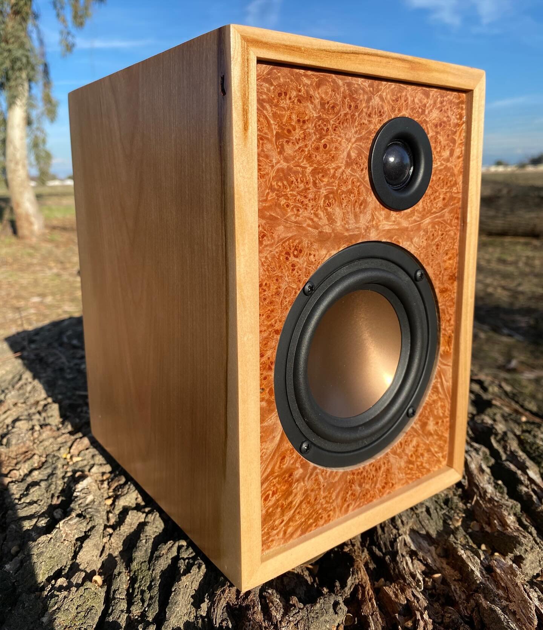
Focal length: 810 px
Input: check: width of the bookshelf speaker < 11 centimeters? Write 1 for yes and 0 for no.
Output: 0
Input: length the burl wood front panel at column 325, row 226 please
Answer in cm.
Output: 25.1 centimeters
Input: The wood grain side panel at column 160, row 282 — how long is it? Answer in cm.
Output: 31.0 centimeters
